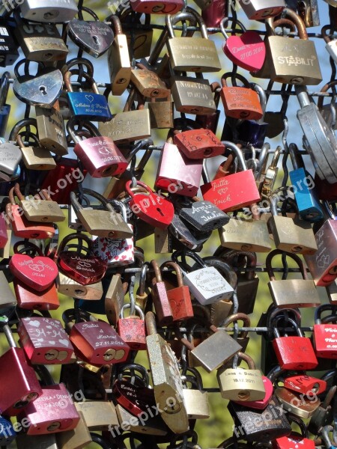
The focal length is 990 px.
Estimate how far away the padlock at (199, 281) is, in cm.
257.4
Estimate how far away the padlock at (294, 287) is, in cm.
270.5
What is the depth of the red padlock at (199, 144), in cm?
270.1
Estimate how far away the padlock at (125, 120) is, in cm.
269.3
